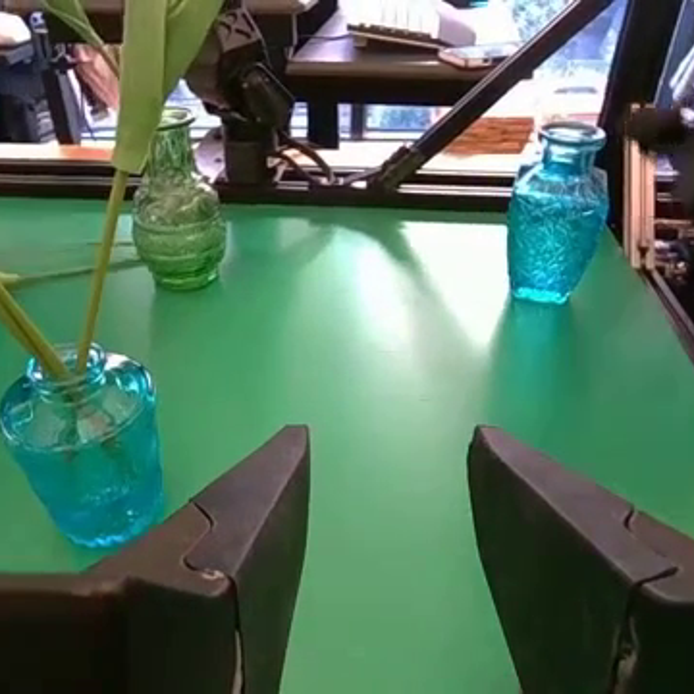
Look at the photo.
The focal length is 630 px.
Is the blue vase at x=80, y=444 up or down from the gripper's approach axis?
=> Down
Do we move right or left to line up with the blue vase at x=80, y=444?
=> Left
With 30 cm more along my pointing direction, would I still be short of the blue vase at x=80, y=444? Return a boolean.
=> False
